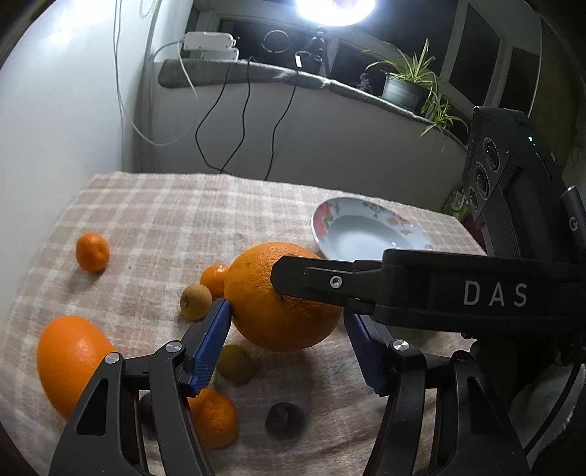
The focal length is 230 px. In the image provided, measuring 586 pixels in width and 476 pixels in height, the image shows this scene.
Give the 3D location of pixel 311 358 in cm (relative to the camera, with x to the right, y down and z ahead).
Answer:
(1.7, 8.8, 15.6)

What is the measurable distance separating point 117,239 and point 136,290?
77 millimetres

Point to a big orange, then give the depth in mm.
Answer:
(278, 304), 110 mm

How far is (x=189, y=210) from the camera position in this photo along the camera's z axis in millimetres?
253

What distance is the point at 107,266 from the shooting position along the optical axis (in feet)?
0.540

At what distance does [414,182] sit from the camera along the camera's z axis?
0.740 m

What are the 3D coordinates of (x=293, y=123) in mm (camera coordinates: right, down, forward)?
(11, -314, 533)

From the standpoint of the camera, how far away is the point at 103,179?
256mm

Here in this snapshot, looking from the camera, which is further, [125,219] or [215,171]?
[215,171]

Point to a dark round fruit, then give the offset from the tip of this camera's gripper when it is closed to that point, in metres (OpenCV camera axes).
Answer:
(284, 419), offset (-0.003, 0.070, -0.027)

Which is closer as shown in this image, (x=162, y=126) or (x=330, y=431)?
(x=330, y=431)

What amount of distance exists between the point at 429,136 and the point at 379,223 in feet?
1.923

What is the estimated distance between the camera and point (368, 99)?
20.13 inches

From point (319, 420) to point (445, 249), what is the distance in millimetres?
366

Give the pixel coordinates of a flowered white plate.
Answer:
(363, 231)

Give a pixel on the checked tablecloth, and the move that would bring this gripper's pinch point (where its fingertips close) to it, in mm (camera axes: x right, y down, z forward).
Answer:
(176,227), offset (-125, -52, 98)

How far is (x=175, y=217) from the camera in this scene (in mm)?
239

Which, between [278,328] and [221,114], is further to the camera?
[221,114]

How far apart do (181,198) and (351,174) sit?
0.559 meters

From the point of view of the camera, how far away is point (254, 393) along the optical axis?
0.417ft

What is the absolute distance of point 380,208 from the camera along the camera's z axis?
1.009 ft
